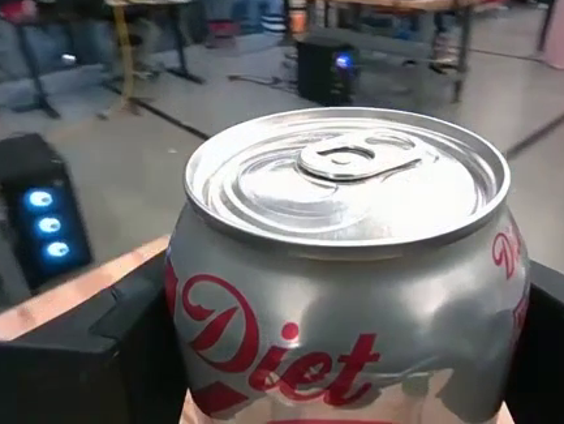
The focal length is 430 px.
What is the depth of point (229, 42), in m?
4.893
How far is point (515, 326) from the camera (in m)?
0.070
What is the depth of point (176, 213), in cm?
212.7
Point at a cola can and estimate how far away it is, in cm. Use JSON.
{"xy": [348, 260], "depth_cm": 6.0}
